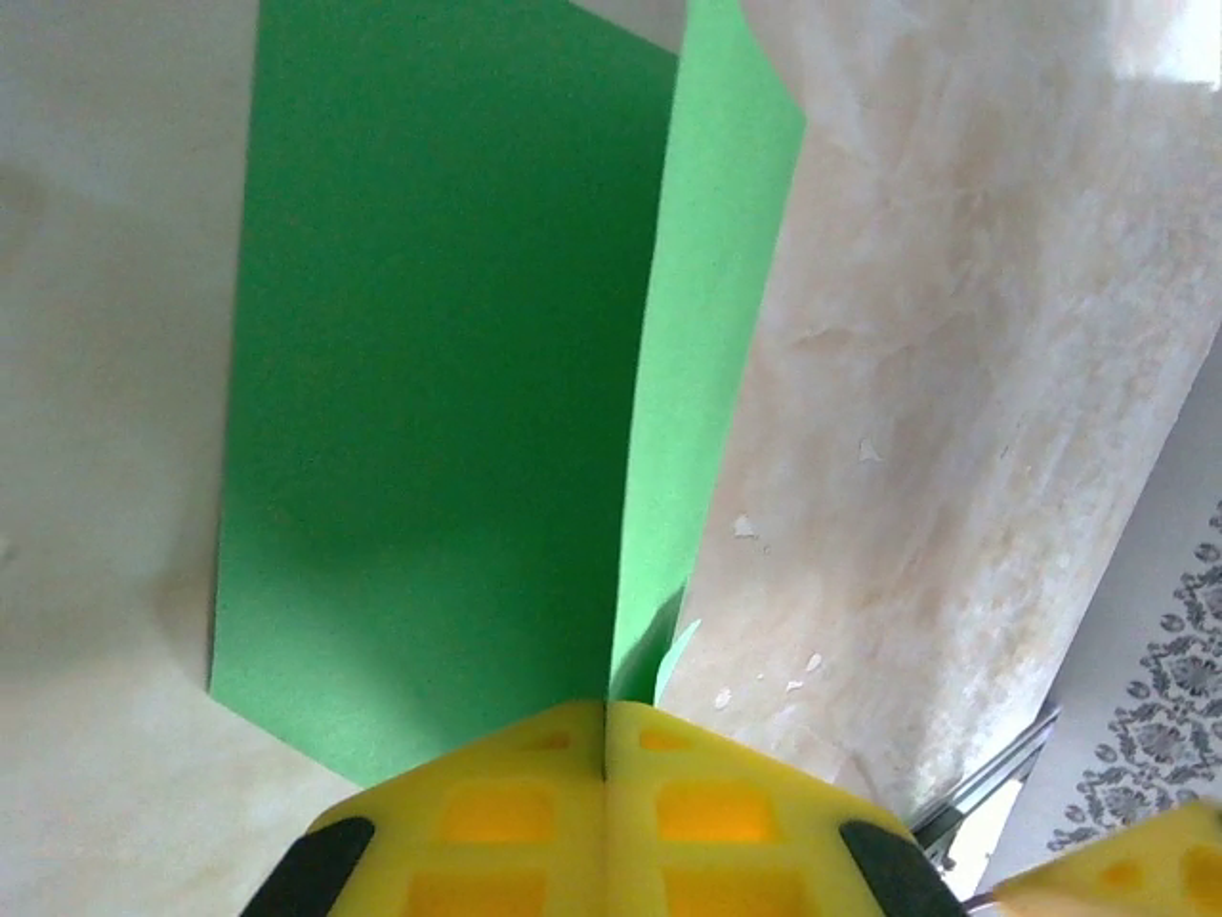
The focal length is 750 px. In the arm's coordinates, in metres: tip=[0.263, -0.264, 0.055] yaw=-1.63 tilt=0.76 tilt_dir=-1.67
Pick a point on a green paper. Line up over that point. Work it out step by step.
Green paper: at (455, 167)
Going straight down, the gripper lands at: (460, 619)
Offset right in the image ≈ 0.006 m
Offset up in the image ≈ 0.064 m
Image right, in the arm's axes = (cos(yaw), sin(yaw)) = (cos(-1.63), sin(-1.63)) = (-0.059, -0.998)
Image up, in the arm's axes = (-sin(yaw), cos(yaw)) = (0.998, -0.059)
Move = offset right × image right + offset up × image up = 0.006 × (-0.059, -0.998) + 0.064 × (0.998, -0.059) = (0.064, -0.010) m
Goal = tip + move = (0.263, -0.264) + (0.064, -0.010) = (0.327, -0.274) m
Distance to move = √(0.064² + (-0.010)²) = 0.065 m
Lined up before moving (within 0.02 m)? 0.065 ≥ 0.02, so no
